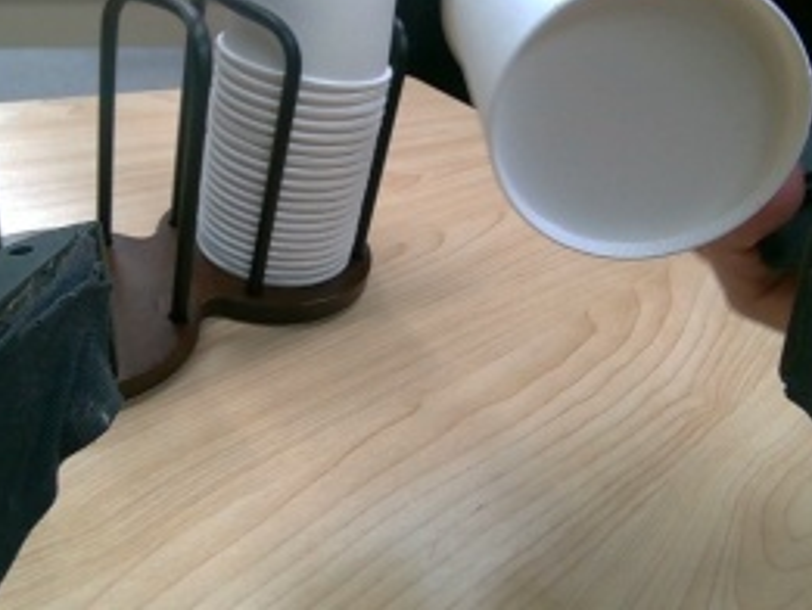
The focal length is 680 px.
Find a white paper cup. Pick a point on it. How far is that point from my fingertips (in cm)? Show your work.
Where the fingertips would meet: pixel (439, 249), depth ~ 11.2 cm
White paper cup: pixel (633, 57), depth ~ 11.6 cm
Ahead = object depth - fingertip depth = 11.6 - 11.2 = 0.4 cm
Right of the fingertips ~ 3.4 cm
Down from the fingertips ~ -3.3 cm
Total distance = sqrt(ahead**2 + right**2 + down**2) = sqrt(0.4**2 + 3.4**2 + (-3.3)**2) = 4.8 cm
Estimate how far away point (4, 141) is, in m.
0.395
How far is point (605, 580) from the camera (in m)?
0.223
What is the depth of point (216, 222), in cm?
30.4
